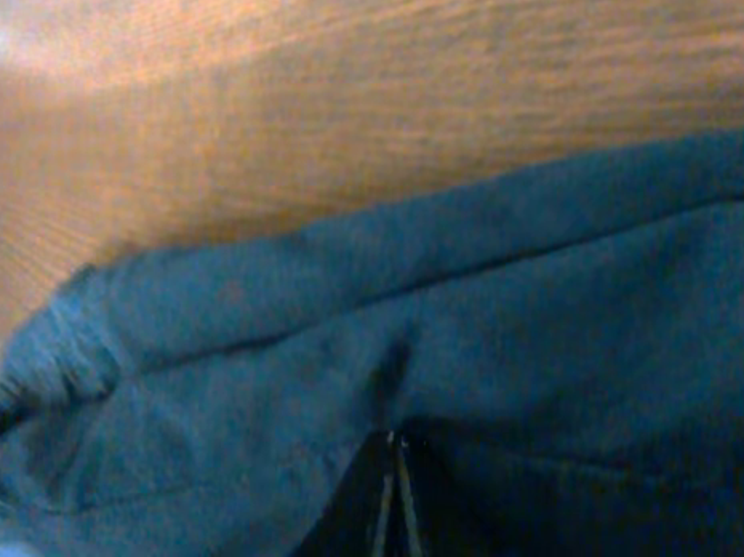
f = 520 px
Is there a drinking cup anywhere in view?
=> No, there isn't one.
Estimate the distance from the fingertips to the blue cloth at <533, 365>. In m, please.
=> 0.031 meters away.
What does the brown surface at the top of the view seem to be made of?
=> Wood or wood-look material
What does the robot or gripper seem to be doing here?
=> It seems to be handling a piece of blue fabric on a flat surface.
